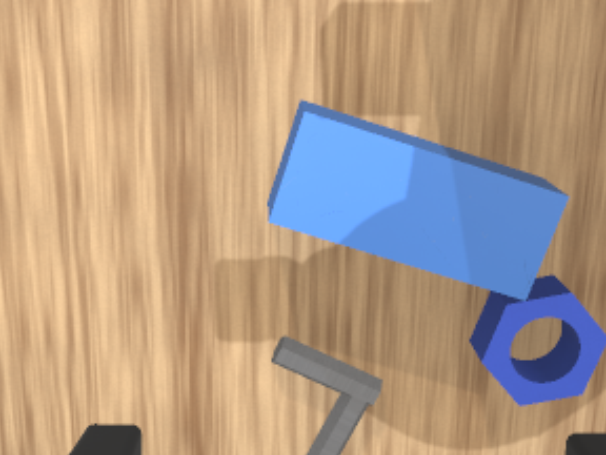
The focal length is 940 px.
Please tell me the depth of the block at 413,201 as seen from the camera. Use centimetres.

24.9 cm

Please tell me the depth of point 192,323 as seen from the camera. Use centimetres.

28.1 cm

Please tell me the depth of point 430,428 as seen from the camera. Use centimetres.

29.3 cm

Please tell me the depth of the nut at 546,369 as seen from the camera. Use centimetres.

28.0 cm

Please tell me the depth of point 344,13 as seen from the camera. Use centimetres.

26.0 cm

